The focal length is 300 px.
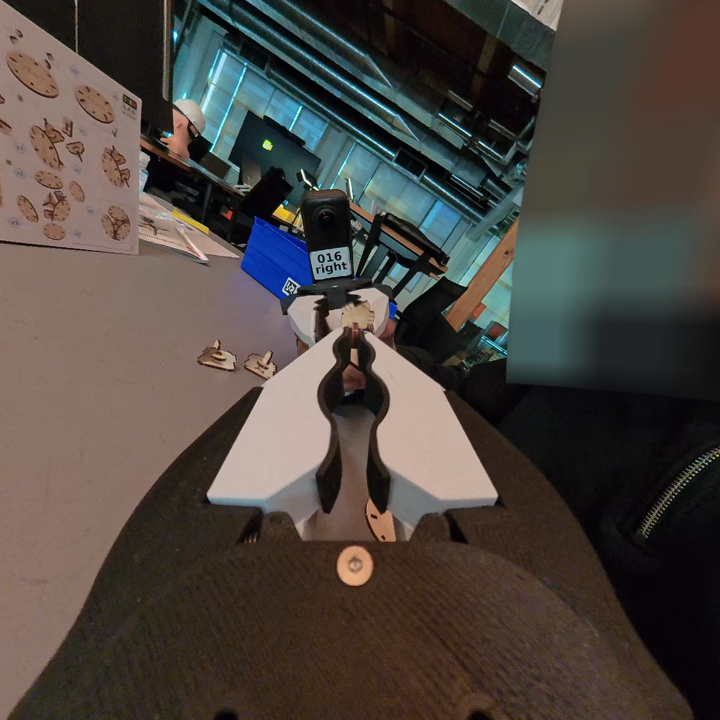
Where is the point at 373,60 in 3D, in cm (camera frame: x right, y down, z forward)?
(17.3, -389.5, 393.4)

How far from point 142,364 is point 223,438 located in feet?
0.640

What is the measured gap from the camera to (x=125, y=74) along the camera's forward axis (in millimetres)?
330

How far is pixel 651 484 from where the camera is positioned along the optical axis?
193 millimetres

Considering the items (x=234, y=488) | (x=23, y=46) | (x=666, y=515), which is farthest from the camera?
(x=23, y=46)

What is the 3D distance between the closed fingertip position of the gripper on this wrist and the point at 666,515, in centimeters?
21.2

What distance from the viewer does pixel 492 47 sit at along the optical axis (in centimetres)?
293.2

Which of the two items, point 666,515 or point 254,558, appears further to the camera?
point 666,515

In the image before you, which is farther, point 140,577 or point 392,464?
point 392,464

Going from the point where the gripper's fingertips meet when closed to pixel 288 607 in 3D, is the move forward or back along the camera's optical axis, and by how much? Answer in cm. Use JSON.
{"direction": "back", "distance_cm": 10.7}

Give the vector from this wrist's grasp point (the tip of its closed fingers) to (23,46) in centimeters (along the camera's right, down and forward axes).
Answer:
(-26.4, -23.1, 8.4)

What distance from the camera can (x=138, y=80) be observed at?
34.6 centimetres

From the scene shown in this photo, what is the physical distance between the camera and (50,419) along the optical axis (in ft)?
0.507

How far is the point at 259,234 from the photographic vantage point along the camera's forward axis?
576mm

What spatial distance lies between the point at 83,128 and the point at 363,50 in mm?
5242

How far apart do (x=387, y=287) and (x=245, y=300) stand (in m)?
0.289

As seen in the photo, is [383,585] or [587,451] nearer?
[383,585]

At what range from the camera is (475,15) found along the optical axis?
2100mm

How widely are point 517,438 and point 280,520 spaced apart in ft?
0.969

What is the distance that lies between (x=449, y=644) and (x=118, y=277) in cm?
39.5

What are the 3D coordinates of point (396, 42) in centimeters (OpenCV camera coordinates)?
(44.3, -389.2, 369.9)

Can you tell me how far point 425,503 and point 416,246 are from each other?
1.793 m

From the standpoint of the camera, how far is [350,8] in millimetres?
3770

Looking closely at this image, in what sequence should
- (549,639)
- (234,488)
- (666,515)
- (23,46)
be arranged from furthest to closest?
(23,46) > (666,515) > (234,488) > (549,639)

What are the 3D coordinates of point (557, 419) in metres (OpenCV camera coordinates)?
(0.178, 0.054, 0.273)

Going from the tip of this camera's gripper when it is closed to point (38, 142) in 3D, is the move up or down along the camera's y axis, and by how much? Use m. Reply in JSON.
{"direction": "up", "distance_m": 0.172}

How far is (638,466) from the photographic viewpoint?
8.06 inches
